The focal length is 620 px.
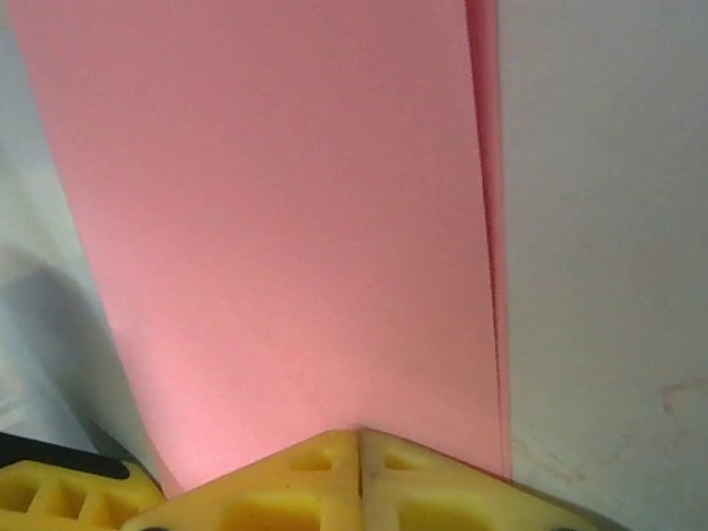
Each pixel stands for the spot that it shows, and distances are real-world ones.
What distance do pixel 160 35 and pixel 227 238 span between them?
0.109 ft

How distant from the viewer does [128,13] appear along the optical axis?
97mm

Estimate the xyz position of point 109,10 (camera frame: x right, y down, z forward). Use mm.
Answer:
(-40, -42, 100)

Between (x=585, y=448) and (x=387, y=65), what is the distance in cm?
4.7

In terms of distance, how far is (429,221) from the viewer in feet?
0.23

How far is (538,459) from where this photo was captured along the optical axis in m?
0.07

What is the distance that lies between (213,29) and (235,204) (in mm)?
26

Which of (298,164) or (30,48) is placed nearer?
(298,164)

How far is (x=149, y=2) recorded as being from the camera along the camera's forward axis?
0.304 feet

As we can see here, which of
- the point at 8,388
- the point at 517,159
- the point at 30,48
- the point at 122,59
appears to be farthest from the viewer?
the point at 8,388

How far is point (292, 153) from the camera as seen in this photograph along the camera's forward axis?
0.08 metres

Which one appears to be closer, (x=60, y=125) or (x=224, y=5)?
(x=224, y=5)

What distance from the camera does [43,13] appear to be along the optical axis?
116 mm

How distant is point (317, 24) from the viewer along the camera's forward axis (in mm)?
72

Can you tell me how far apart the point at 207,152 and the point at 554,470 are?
0.07 meters

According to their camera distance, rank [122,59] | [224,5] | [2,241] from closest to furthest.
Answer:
[224,5]
[122,59]
[2,241]

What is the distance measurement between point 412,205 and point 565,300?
0.80 inches

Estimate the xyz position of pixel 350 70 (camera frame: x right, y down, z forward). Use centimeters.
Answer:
(0.0, -2.3, 7.1)

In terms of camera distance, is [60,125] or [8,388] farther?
[8,388]

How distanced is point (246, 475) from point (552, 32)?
60 millimetres

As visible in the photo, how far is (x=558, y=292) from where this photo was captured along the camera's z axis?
2.50 inches

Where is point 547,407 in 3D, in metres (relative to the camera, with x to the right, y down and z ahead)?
(0.022, 0.016, 0.070)

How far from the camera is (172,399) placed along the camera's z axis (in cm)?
14.0
